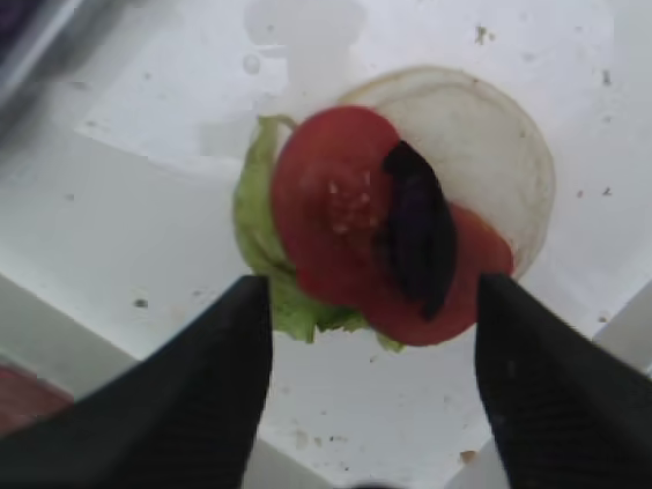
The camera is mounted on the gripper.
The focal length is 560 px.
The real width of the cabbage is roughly 0.023 m.
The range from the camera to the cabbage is 0.170 m.
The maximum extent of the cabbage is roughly 0.046 m.
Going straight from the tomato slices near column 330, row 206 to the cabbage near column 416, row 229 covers 0.028 m.
